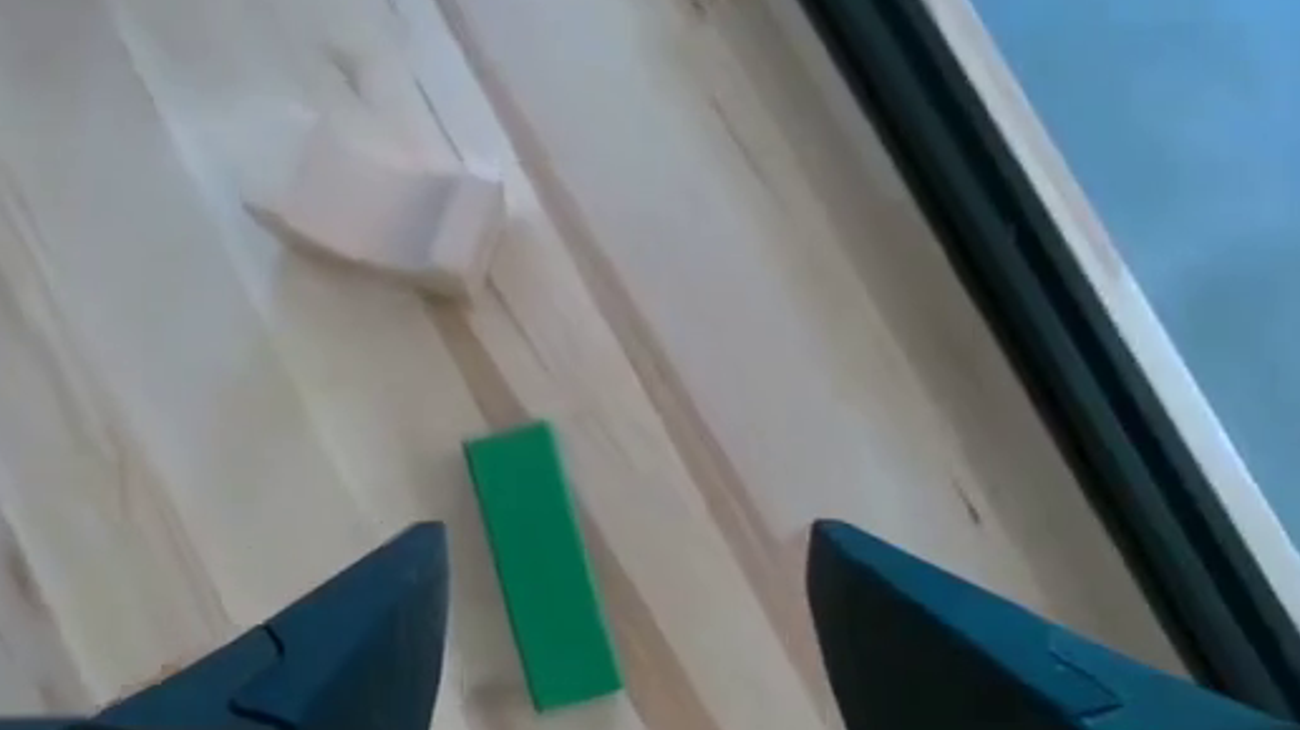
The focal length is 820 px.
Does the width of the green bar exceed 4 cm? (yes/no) no
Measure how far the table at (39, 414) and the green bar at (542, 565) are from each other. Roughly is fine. Between the table and the green bar, the distance is 15 cm.
